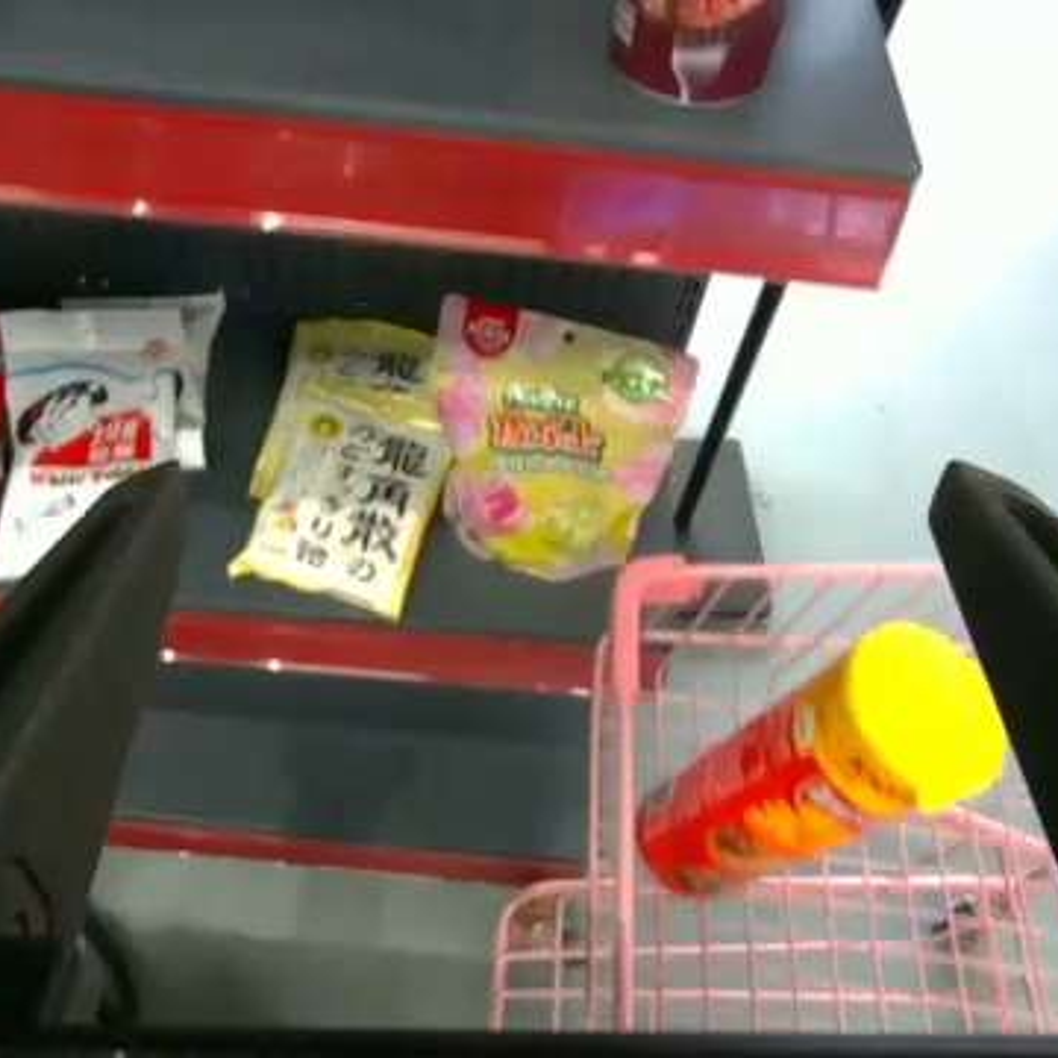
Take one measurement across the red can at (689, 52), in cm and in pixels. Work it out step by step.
True size ~ 6.1 cm
Edge pixels: (612, 52), (771, 52)
Size in pixels = 771 - 612 = 159 px
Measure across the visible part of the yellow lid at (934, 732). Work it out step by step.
True size ~ 6.7 cm
Edge pixels: (881, 626), (966, 794)
Size in pixels = sqrt((966 - 881)**2 + (794 - 626)**2) = 188 px
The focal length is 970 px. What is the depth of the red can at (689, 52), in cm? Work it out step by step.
Depth = focal length * true size / size in pixels = 970 * 6.1 / 159 = 37.2 cm
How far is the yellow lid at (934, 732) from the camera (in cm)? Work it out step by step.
Depth = focal length * true size / size in pixels = 970 * 6.7 / 188 = 34.6 cm
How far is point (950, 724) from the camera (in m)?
0.367
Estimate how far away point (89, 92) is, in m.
0.364
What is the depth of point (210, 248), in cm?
82.0
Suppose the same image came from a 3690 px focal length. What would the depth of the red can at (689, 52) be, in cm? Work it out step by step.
Depth = focal length * true size / size in pixels = 3690 * 6.1 / 159 = 141.6 cm
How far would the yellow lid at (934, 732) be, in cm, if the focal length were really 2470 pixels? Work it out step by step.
Depth = focal length * true size / size in pixels = 2470 * 6.7 / 188 = 88.0 cm
